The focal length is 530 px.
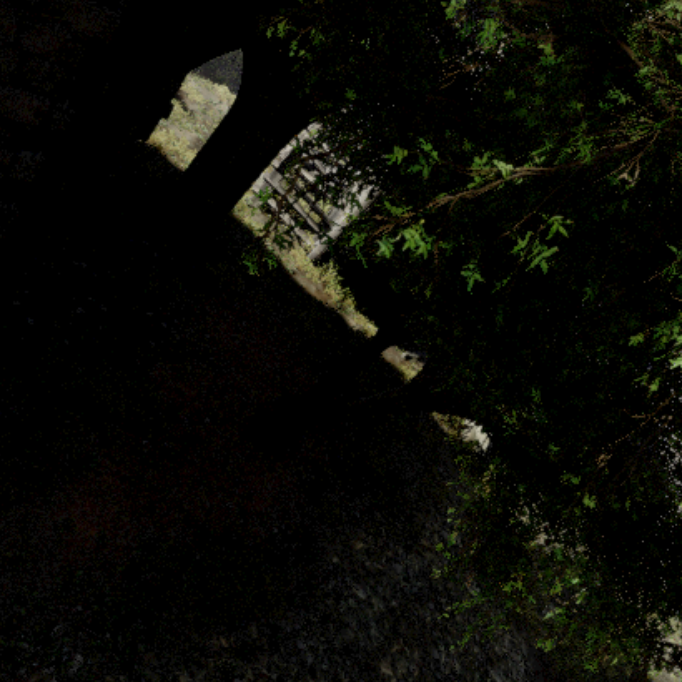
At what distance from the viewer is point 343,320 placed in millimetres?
14833

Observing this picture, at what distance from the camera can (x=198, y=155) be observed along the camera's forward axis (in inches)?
426

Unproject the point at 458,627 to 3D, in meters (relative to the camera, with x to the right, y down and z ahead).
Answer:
(2.43, 5.89, 10.05)

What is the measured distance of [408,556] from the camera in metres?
10.4

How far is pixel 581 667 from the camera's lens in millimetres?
11710

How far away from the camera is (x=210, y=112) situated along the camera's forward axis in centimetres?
1765

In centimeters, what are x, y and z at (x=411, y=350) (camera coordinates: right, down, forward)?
(233, 37, 1670)

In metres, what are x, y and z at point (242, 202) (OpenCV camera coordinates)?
(-2.57, -3.66, 15.50)

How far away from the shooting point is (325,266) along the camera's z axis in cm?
1539

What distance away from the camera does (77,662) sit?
5630 millimetres

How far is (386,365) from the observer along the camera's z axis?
15000 mm

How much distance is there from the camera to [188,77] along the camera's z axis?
59.0ft
